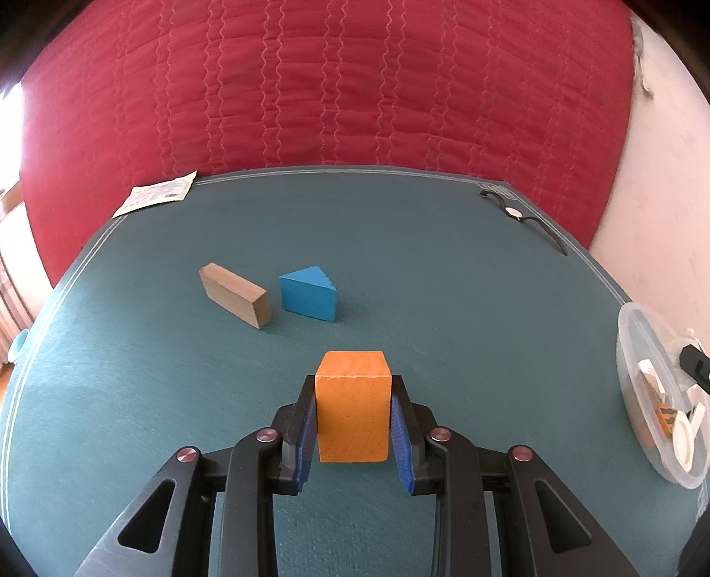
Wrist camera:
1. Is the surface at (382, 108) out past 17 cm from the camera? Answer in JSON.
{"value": true}
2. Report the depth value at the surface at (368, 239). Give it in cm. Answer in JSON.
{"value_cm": 26.4}
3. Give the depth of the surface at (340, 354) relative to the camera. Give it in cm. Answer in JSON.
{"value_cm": 13.0}
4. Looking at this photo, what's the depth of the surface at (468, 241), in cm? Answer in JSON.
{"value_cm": 28.3}
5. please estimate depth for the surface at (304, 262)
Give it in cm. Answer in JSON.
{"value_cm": 23.0}
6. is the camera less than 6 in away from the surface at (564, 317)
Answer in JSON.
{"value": false}
